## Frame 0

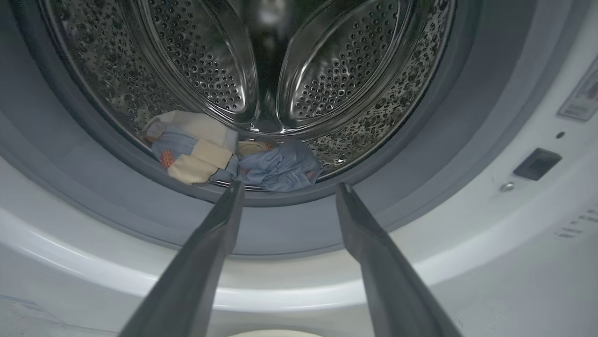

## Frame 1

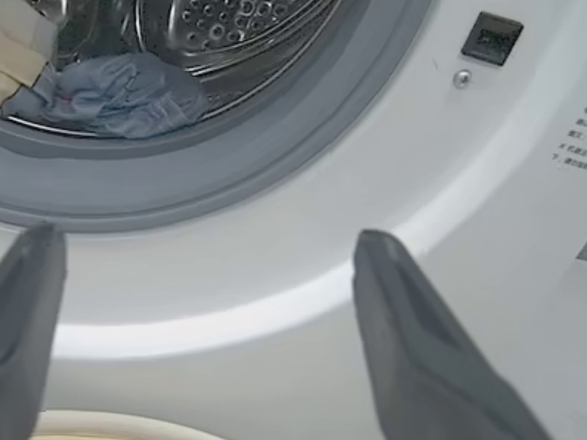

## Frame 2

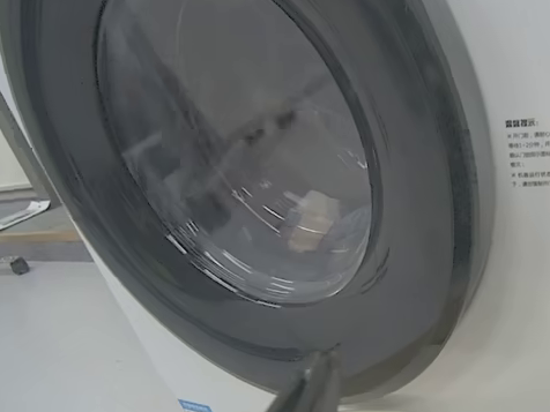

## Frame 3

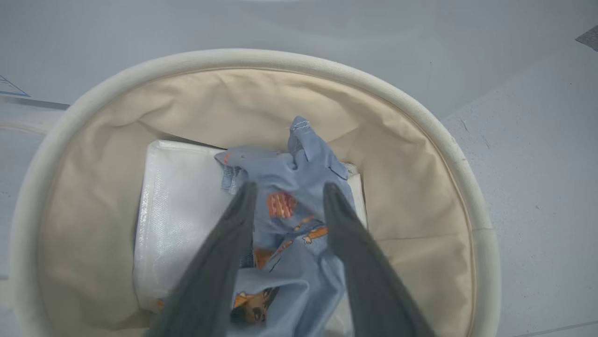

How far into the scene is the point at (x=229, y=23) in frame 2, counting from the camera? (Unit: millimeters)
513mm
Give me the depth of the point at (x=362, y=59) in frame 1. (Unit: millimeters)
332mm
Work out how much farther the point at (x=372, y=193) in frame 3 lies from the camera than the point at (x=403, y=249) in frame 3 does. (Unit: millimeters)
33mm
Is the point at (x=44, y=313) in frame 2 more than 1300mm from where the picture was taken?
yes
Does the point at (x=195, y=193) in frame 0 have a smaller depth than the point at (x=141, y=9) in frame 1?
yes
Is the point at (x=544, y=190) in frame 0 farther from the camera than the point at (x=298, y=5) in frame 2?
no
